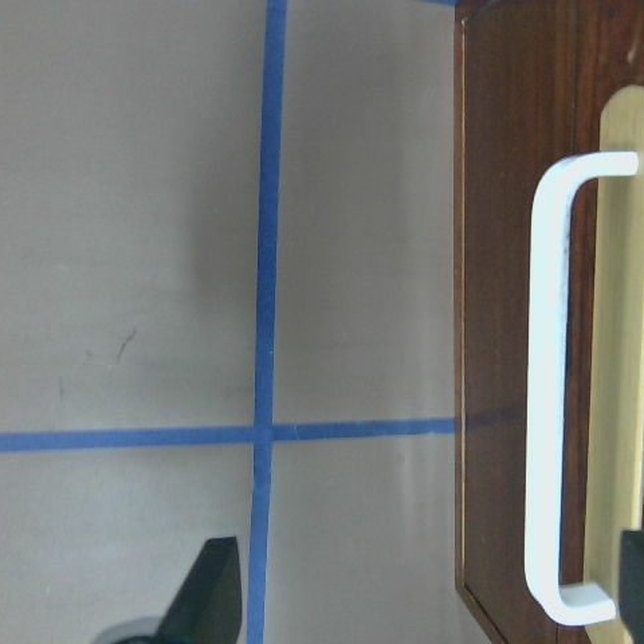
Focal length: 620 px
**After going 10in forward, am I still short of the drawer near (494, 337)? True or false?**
false

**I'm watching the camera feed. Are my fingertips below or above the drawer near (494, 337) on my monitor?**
below

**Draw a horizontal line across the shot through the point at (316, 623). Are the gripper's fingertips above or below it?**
above

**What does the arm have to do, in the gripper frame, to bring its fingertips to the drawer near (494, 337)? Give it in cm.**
right 4.6cm / up 3.3cm / forward 16.3cm

